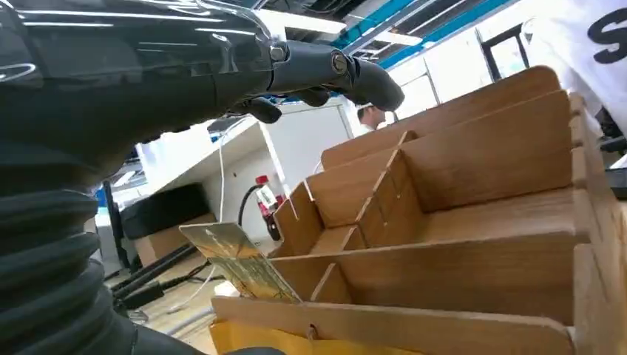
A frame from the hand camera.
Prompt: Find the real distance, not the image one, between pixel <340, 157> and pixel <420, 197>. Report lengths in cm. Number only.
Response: 7.9

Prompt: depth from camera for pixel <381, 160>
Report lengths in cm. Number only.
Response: 23.1

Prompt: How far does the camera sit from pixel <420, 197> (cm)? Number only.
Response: 22.4

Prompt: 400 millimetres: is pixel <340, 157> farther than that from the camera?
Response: Nope

